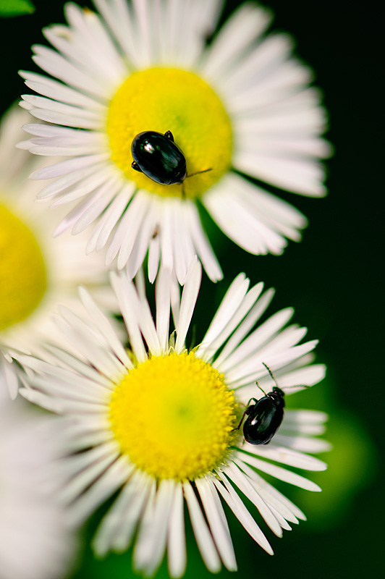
**what depth is the black beetle at pixel (263, 415) at
Reply in plain English.**
About 5.6 centimeters from the camera.

**Using depth, how far is the black beetle at pixel (263, 415) from the white petal cluster at pixel (167, 496)? Reply in plain English.**
Straight line: 0.7 centimeters.

**Does the white petal cluster at pixel (167, 496) fall at a range of less than 2 centimeters from the camera? Write 1 for yes and 0 for no.**
0

**Depth of the yellow pollen disc at pixel (176, 117) from the viewer? Reply in plain English.**
I'd say 5.9 centimeters.

